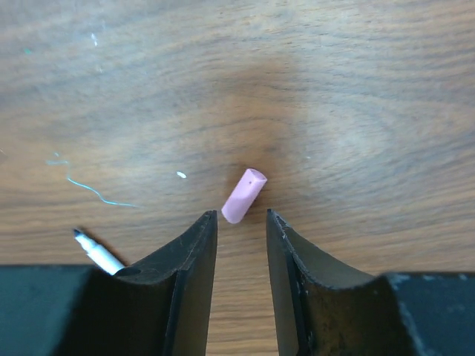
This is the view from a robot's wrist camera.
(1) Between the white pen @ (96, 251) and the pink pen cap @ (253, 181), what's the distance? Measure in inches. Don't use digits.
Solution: Four inches
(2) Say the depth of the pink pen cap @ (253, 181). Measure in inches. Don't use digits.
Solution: Six inches
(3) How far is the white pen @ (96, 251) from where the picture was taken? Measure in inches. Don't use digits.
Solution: Seven inches
